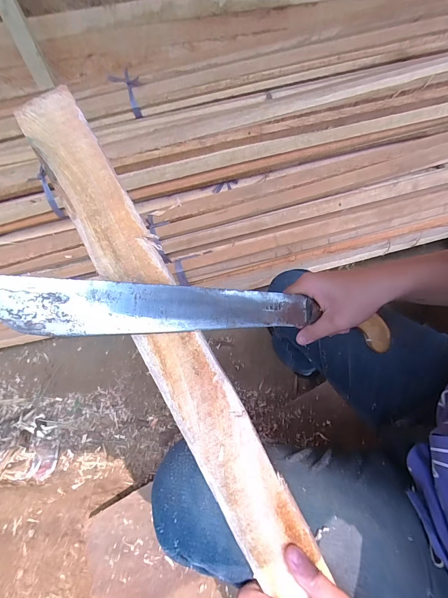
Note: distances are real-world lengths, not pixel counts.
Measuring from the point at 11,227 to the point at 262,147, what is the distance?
0.70m

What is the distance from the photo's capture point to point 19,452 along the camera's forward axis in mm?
920

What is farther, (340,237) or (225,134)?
(340,237)

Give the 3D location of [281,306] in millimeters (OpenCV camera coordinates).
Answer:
(62, 8, 316)

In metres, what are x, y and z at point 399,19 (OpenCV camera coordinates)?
(0.437, -0.696, 0.724)

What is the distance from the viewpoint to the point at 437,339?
0.45 metres

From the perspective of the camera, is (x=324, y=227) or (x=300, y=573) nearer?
(x=300, y=573)

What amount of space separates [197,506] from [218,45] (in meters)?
1.09

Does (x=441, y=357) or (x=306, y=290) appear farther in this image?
(x=441, y=357)

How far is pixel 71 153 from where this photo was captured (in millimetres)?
287

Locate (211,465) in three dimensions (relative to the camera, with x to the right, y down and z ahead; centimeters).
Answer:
(-1.1, 14.6, 25.6)

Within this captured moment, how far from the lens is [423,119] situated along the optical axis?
0.67m

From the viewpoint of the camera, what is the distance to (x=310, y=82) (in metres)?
0.76

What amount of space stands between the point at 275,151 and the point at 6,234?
2.526ft

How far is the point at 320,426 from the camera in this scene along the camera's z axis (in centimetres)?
71.1

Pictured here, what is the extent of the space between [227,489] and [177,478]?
5.2cm

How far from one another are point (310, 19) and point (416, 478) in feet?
3.43

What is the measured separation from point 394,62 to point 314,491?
956mm

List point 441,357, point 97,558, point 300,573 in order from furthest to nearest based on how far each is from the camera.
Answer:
point 97,558 > point 441,357 > point 300,573

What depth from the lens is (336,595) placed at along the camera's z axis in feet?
0.77

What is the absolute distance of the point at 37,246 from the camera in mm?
872

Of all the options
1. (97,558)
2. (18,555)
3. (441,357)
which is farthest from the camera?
(18,555)

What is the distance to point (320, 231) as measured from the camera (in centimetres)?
76.0
